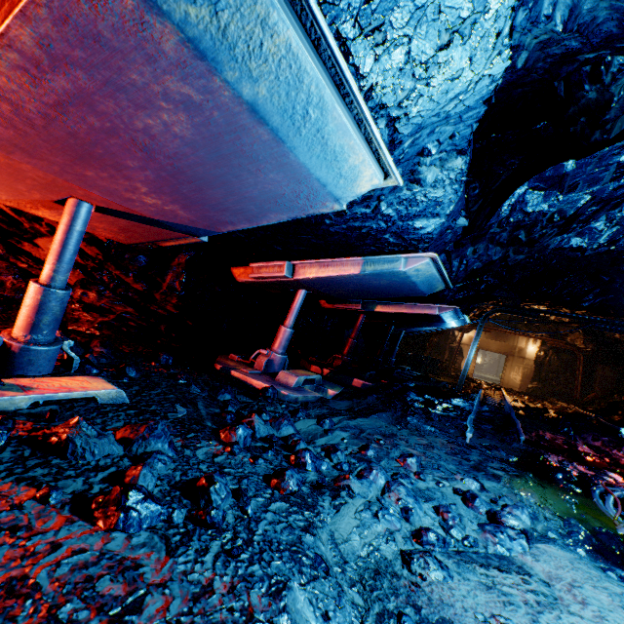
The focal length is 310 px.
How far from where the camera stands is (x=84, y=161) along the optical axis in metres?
1.81

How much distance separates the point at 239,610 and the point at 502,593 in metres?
1.47

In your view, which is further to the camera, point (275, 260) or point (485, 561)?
point (275, 260)

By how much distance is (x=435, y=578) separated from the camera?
1.67m

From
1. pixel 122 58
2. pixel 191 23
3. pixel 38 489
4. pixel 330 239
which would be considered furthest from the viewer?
pixel 330 239

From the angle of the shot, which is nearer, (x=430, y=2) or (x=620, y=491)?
(x=430, y=2)

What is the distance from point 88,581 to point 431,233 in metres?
3.62

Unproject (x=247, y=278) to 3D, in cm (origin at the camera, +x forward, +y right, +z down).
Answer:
(491, -102, -53)

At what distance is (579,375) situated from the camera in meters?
17.8

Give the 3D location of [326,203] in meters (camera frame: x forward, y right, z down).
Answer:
(2.16, 0.10, -0.75)

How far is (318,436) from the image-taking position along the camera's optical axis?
3.36 m

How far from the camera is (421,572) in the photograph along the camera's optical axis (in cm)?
169

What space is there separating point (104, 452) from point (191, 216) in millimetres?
1738

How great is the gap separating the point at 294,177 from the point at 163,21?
95cm

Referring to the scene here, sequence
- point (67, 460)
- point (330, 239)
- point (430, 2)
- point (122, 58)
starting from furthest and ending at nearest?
point (330, 239), point (67, 460), point (430, 2), point (122, 58)

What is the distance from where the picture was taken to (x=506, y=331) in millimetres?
19844

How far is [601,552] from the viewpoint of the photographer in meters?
2.49

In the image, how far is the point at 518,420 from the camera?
713cm

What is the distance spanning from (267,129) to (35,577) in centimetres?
192

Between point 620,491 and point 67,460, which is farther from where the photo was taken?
point 620,491

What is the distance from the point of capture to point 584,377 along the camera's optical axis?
18844mm

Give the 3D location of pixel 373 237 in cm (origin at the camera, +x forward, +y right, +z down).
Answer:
(355, 71, -85)

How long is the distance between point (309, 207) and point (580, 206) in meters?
4.20
